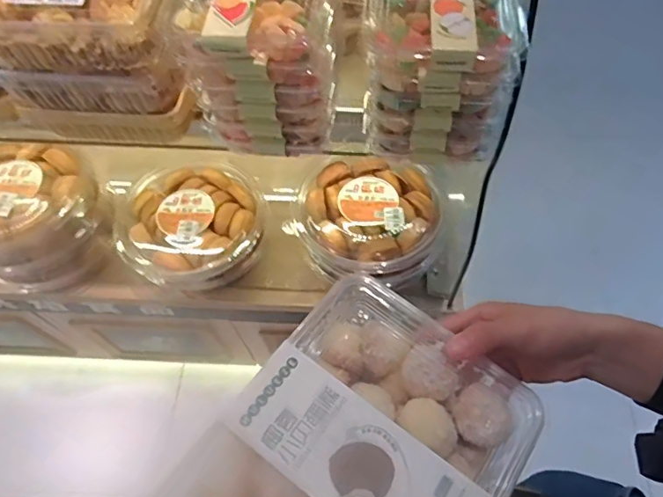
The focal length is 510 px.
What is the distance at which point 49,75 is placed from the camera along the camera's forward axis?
1.835ft

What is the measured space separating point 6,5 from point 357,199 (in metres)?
0.499

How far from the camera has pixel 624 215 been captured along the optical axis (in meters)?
1.888

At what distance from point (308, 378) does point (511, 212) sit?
6.217ft

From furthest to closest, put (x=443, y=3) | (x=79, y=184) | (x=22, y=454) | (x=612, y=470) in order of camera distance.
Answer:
(x=22, y=454), (x=79, y=184), (x=612, y=470), (x=443, y=3)

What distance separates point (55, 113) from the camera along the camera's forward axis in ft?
2.054

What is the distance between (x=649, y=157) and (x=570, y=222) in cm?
38.8

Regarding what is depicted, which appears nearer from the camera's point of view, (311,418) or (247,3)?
(311,418)

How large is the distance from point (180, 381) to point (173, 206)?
742 millimetres

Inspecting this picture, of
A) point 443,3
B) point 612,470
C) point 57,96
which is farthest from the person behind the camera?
point 612,470

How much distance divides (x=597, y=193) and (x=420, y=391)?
75.86 inches

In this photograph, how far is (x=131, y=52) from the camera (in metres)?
0.523

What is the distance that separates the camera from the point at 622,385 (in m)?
0.352

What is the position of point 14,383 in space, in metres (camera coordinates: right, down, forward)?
(-0.876, 0.373, 1.520)

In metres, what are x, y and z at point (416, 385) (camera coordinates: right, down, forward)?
(0.055, 0.087, 0.329)

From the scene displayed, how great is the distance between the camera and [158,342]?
1.277 metres

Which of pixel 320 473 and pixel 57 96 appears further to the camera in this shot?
pixel 57 96

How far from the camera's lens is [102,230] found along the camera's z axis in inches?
38.44

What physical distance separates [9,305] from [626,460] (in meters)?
1.125

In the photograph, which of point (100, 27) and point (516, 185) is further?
point (516, 185)

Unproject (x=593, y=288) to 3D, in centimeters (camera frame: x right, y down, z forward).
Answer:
(106.2, 16.4, 201.7)

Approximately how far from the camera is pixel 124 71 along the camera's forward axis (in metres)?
0.546

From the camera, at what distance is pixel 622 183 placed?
191.7 cm
